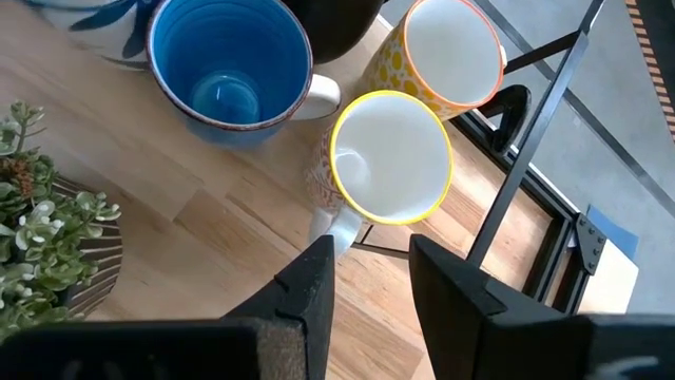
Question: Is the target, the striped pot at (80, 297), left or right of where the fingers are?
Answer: left

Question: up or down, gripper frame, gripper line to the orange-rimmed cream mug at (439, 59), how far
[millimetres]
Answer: 58 mm up

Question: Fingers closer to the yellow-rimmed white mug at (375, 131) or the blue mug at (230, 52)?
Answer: the yellow-rimmed white mug

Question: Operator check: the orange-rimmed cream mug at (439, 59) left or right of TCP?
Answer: right

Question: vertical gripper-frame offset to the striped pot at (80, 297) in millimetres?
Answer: 54 mm down

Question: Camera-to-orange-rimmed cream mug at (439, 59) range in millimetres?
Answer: roughly 262 mm

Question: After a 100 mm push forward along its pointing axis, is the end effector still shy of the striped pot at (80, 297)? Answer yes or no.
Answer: no

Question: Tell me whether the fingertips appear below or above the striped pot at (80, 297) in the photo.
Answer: above

